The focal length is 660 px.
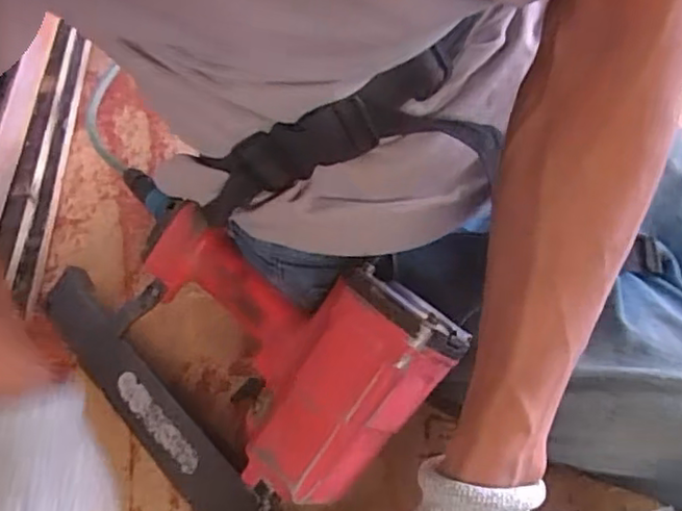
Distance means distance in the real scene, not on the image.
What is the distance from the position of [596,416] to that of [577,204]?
188mm

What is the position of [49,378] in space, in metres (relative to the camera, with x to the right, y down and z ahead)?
(-0.146, 0.063, 0.337)

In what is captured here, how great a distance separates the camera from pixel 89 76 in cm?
83.3

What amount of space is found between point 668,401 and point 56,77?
735 mm

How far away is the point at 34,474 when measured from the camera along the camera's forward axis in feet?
1.040

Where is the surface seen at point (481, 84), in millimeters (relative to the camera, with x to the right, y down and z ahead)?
(88, -105, 416)

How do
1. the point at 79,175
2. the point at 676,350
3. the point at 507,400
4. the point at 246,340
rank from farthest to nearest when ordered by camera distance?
the point at 79,175, the point at 246,340, the point at 676,350, the point at 507,400

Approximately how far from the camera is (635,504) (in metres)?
0.475

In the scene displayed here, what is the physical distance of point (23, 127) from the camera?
2.492 ft

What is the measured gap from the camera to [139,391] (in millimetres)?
513

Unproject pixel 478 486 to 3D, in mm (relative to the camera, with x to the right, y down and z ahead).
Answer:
(71, 119, 330)

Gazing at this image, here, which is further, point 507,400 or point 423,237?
point 423,237

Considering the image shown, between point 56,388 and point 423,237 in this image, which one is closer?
point 56,388

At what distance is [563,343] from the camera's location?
0.333 m

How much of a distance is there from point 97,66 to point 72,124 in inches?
4.70

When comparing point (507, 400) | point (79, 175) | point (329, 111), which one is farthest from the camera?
point (79, 175)

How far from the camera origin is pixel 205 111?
397mm

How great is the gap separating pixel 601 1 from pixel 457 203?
0.173 meters

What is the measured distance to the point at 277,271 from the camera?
1.541ft

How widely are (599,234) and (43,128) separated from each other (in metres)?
0.635

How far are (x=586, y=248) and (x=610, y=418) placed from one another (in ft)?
0.545

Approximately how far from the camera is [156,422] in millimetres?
497

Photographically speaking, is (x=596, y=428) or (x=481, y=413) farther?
(x=596, y=428)
